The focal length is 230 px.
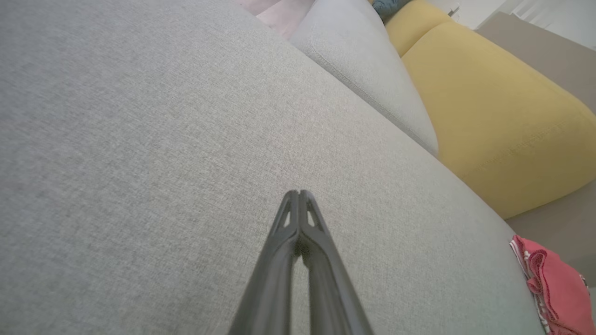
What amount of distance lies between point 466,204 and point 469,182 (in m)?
0.368

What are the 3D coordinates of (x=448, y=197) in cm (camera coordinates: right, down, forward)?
(24.3, 3.1, 36.2)

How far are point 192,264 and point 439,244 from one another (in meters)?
0.271

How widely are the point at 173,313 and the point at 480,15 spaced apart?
2276 millimetres

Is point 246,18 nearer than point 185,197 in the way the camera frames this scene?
No

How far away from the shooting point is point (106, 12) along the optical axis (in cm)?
18.8

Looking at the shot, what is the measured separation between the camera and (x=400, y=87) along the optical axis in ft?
2.348

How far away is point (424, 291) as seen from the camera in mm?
217

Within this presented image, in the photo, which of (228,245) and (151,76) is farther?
(151,76)

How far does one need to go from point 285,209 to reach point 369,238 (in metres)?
0.145

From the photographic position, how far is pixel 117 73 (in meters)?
0.159

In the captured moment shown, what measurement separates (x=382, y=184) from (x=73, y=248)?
26.6cm

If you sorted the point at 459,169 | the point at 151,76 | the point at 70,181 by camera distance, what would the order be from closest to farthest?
the point at 70,181, the point at 151,76, the point at 459,169

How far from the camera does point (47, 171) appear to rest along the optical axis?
11.1cm

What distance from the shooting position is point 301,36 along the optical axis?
0.630 m

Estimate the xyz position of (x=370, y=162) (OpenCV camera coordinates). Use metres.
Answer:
(0.090, -0.018, 0.279)

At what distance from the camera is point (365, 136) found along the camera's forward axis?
1.026ft

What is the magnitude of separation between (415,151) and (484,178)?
1.423 ft

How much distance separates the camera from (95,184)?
12.0 centimetres

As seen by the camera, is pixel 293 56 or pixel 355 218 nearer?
pixel 355 218

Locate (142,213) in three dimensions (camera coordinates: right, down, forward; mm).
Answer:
(-87, 20, 126)

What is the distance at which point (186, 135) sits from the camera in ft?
0.532

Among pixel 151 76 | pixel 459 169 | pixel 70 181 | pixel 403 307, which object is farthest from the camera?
pixel 459 169
